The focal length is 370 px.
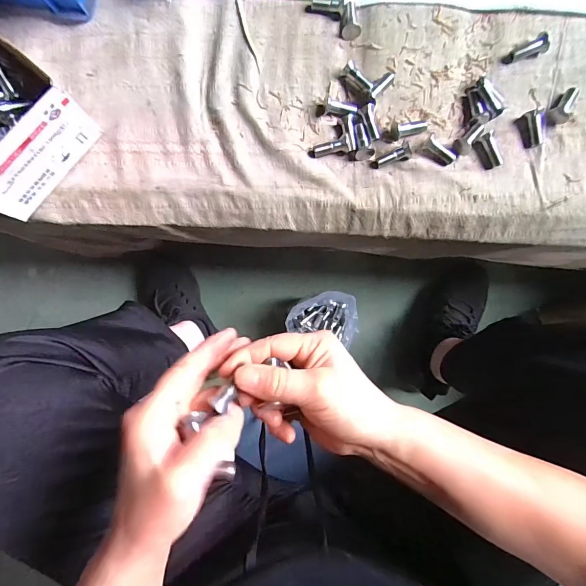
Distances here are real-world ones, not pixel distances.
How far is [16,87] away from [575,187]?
564 mm

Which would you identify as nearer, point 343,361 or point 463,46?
point 343,361

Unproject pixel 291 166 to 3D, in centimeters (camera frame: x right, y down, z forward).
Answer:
(-0.1, -13.1, 37.9)

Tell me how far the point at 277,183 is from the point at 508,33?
11.58 inches

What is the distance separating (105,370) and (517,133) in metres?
0.485

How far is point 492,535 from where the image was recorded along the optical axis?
0.806 ft

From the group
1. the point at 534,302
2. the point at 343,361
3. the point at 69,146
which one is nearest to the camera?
the point at 343,361

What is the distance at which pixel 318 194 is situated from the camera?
37.9cm

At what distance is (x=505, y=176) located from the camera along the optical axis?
14.99 inches

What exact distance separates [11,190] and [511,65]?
52.2 centimetres

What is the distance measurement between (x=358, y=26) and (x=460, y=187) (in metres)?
0.204

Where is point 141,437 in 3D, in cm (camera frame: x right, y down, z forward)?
(-8.5, 8.1, 20.5)

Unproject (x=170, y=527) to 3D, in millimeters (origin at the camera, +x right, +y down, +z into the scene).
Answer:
(-66, 126, 196)

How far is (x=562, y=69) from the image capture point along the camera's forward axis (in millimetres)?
387

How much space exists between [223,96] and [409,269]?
1.371 feet

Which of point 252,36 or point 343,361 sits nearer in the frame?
point 343,361

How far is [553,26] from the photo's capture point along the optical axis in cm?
38.5

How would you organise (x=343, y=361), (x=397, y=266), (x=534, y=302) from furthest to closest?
(x=534, y=302), (x=397, y=266), (x=343, y=361)

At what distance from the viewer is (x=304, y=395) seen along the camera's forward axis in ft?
0.759

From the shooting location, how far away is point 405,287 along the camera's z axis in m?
0.656

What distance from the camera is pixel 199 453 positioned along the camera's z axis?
0.663ft

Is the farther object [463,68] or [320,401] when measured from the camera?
[463,68]

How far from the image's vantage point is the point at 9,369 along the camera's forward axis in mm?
280
